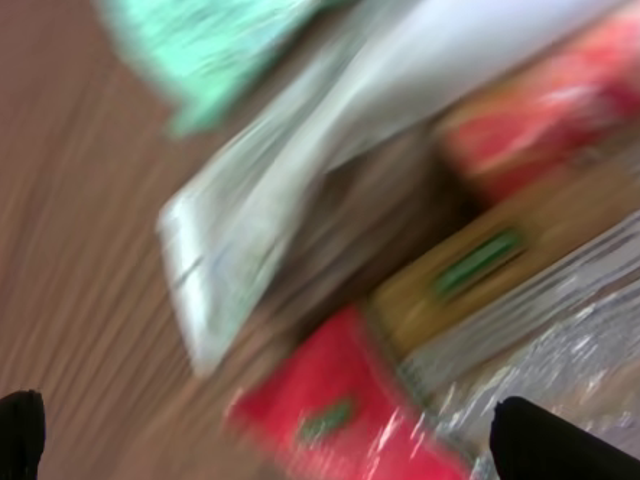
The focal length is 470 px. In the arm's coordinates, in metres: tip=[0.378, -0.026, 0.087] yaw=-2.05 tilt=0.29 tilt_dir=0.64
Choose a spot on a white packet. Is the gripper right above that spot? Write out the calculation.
White packet: at (289, 206)
Spot straight below the gripper: (339, 260)
Error right in the picture ≈ -0.021 m
Error up in the picture ≈ 0.022 m
Picture right, in the arm's axes = (cos(yaw), sin(yaw)) = (cos(-2.05), sin(-2.05)) = (-0.461, -0.887)
Picture up, in the arm's axes = (-sin(yaw), cos(yaw)) = (0.887, -0.461)
Move = error right × picture right + error up × picture up = -0.021 × (-0.461, -0.887) + 0.022 × (0.887, -0.461) = (0.029, 0.008) m
Target = tip + move = (0.378, -0.026) + (0.029, 0.008) = (0.407, -0.018) m
Distance to move = √(0.029² + 0.008²) = 0.030 m
Lined up (within 0.02 m)? 0.030 ≥ 0.02, so no
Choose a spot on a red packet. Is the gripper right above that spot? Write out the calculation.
Red packet: at (354, 421)
Spot straight below the gripper: (339, 260)
Error right in the picture ≈ 0.013 m
Error up in the picture ≈ -0.038 m
Picture right, in the arm's axes = (cos(yaw), sin(yaw)) = (cos(-2.05), sin(-2.05)) = (-0.461, -0.887)
Picture up, in the arm's axes = (-sin(yaw), cos(yaw)) = (0.887, -0.461)
Move = error right × picture right + error up × picture up = 0.013 × (-0.461, -0.887) + (-0.038) × (0.887, -0.461) = (-0.040, 0.006) m
Target = tip + move = (0.378, -0.026) + (-0.040, 0.006) = (0.338, -0.020) m
Distance to move = √((-0.040)² + 0.006²) = 0.040 m
Lined up (within 0.02 m)? 0.040 ≥ 0.02, so no
